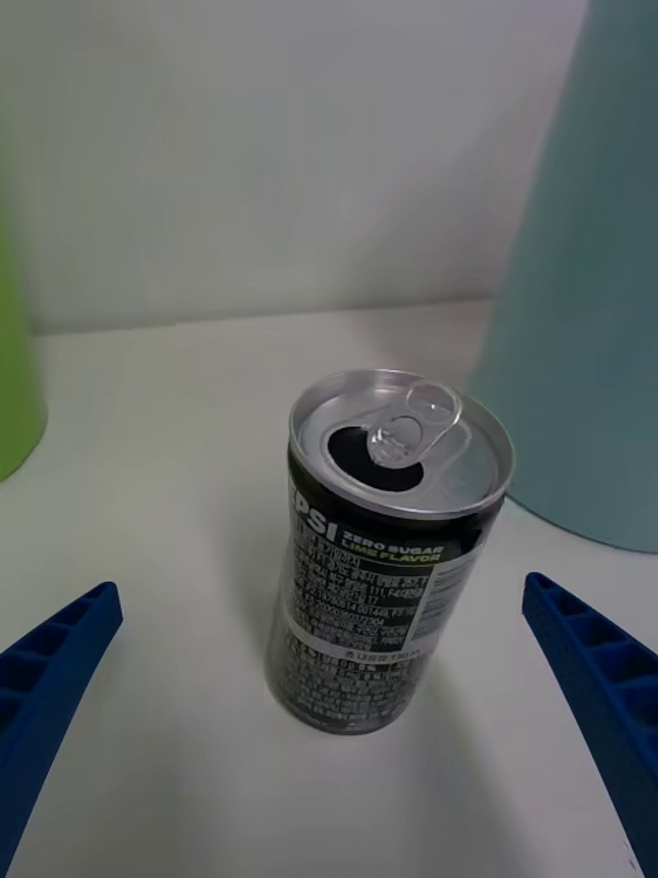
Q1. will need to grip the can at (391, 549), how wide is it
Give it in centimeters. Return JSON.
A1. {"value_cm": 4.4}

